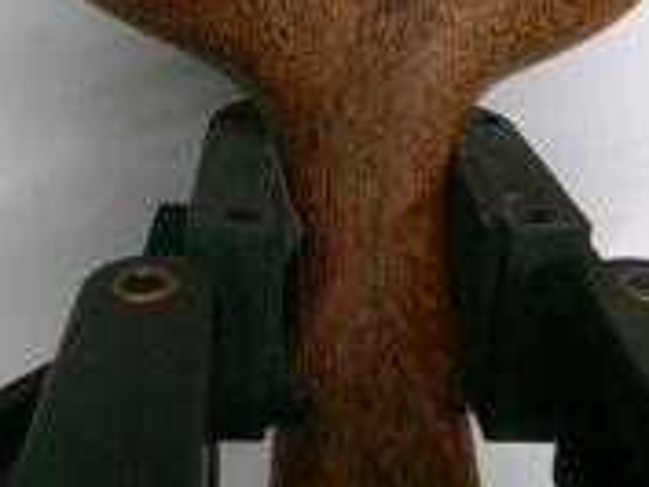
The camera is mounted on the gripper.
- What's the distance between point <104, 371> and point <166, 302>? (in cm) Answer in JSON.
- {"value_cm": 1.0}
- Out of point <93, 221> and point <192, 346>, which is closer in? Answer in JSON.
- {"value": "point <192, 346>"}
- is point <166, 302> closer than 3 centimetres to the camera
Answer in JSON.
- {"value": false}
- Figure out the depth difference between point <265, 23> and the closer point <104, 371>
(in cm) Answer in JSON.
- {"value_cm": 2.4}
- Please report the distance between the lens and point <328, 162>. (in cm) Answer in JSON.
- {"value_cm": 8.8}
- camera to point <56, 122> distance pls
(in cm) Answer in JSON.
- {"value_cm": 13.5}
